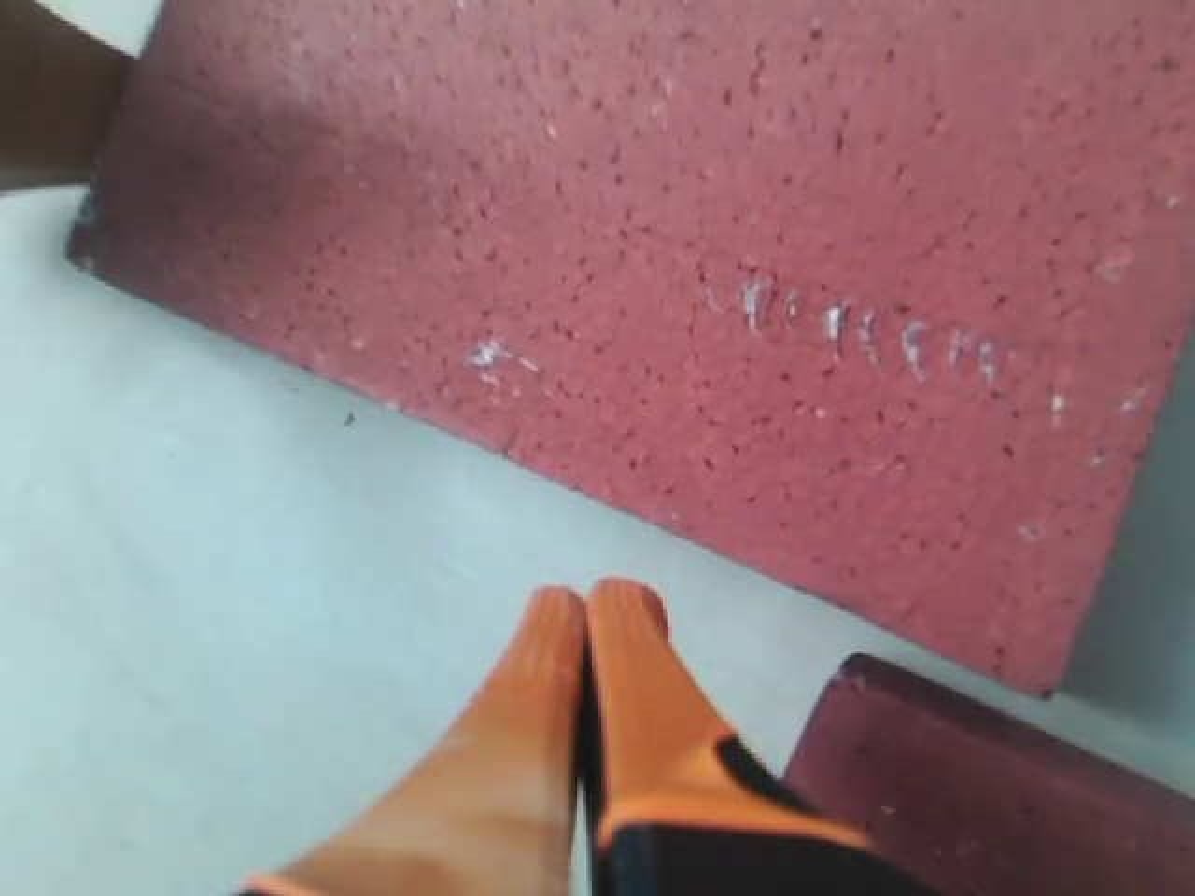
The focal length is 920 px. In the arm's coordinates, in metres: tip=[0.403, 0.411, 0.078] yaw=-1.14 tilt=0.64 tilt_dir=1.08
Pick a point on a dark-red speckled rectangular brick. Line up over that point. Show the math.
Dark-red speckled rectangular brick: at (818, 284)
Where the gripper would land: (751, 610)
Error right in the picture: about 0.023 m
Error up in the picture: about 0.058 m
Picture right, in the arm's axes = (cos(yaw), sin(yaw)) = (cos(-1.14), sin(-1.14)) = (0.418, -0.909)
Picture up, in the arm's axes = (-sin(yaw), cos(yaw)) = (0.909, 0.418)
Move = error right * picture right + error up * picture up = 0.023 * (0.418, -0.909) + 0.058 * (0.909, 0.418) = (0.062, 0.003) m
Target = tip + move = (0.403, 0.411) + (0.062, 0.003) = (0.465, 0.414) m
Distance to move = sqrt(0.062^2 + 0.003^2) = 0.062 m
Lined up already (within 0.02 m)? 0.062 >= 0.02, so no
